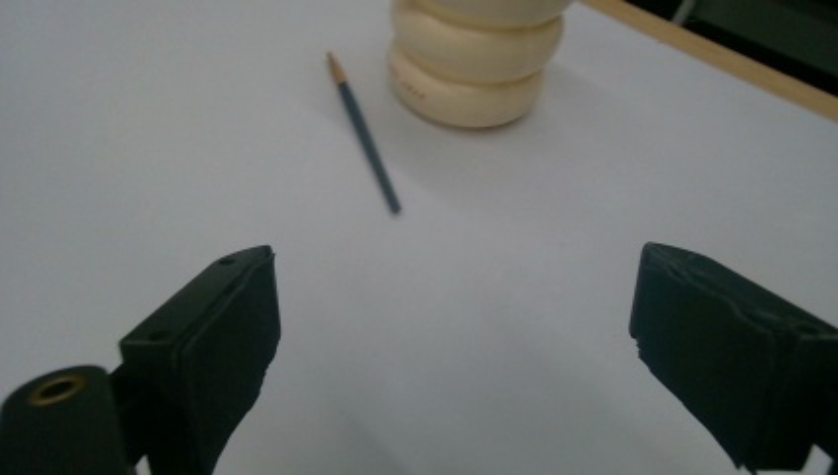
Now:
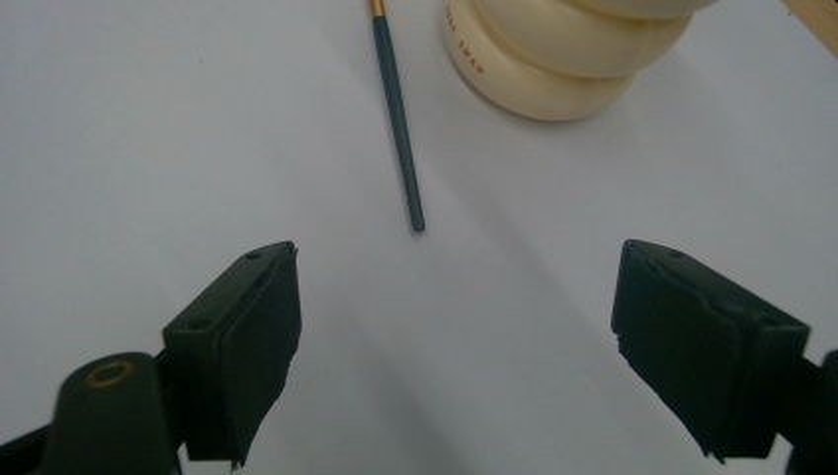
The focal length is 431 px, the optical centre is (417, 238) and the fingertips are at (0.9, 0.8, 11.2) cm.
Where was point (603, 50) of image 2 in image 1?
[501, 54]
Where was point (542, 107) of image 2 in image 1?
[474, 112]
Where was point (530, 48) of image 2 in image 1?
[450, 66]
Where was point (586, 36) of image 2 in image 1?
[488, 50]
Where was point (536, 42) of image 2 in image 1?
[453, 60]
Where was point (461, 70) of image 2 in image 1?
[410, 106]
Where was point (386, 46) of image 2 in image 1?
[350, 101]
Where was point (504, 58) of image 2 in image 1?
[436, 82]
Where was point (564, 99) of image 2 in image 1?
[489, 103]
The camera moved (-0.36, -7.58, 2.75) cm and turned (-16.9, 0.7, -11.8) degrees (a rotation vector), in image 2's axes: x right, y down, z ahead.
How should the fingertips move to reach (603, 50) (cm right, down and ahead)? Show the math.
In image 1: (501, 54)
Lens distortion: small
Corrected for the turn = (501, 54) rotated by (16.9, -0.7, 11.8) degrees = (568, -95)
Disparity in y = -95 - 50 = -145 px
Pixels from centre = -95 - 238 = -333 px
Depth = (focal length * move down - pixels from centre * move ahead) / disparity = (431 * (-7.58) - (-333) * 2.75) / (-145) = (-3266.98 - (-915.75)) / (-145) = -2351.23 / (-145) = 16.2 cm
Right of the camera = (x - centre x) * depth / focal length = (603 - 417) * 16.2 / 431 = 7.0 cm
Down from the camera = (y - centre y) * depth / focal length = (50 - 238) * 16.2 / 431 = -7.1 cm
From the fingertips = (right, down, depth) - fingertips = (7.0, -7.1, 16.2) - (0.9, 0.8, 11.2) = (6.1, -7.9, 5.0) cm
Between the fingers? no
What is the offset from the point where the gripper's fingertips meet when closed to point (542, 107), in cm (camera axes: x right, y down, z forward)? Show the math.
In image 1: (474, 112)
Lens distortion: small
Corrected for the turn = (474, 112) rotated by (16.9, -0.7, 11.8) degrees = (519, -26)
Disparity in y = -26 - 107 = -133 px
Pixels from centre = -26 - 238 = -264 px
Depth = (focal length * move down - pixels from centre * move ahead) / disparity = (431 * (-7.58) - (-264) * 2.75) / (-133) = (-3266.98 - (-726)) / (-133) = -2540.98 / (-133) = 19.1 cm
Right of the camera = (x - centre x) * depth / focal length = (542 - 417) * 19.1 / 431 = 5.5 cm
Down from the camera = (y - centre y) * depth / focal length = (107 - 238) * 19.1 / 431 = -5.8 cm
From the fingertips = (right, down, depth) - fingertips = (5.5, -5.8, 19.1) - (0.9, 0.8, 11.2) = (4.6, -6.6, 7.9) cm
Between the fingers? no
